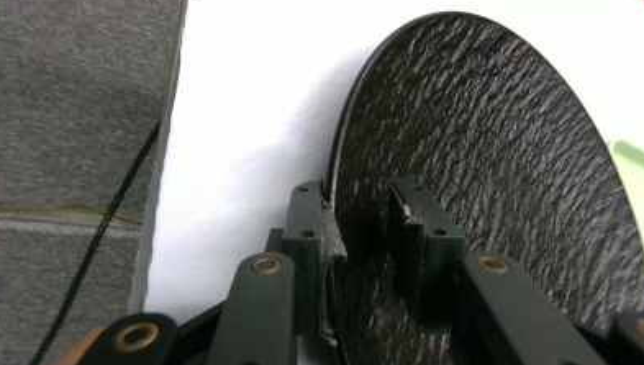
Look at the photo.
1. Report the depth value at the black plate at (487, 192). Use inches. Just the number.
6.3
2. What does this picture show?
A black gripper is at the edge of a dark, textured, rounded plate-like object on a white surface, with grey carpet and a black cable off to the left.
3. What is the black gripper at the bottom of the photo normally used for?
Grasping and holding objects
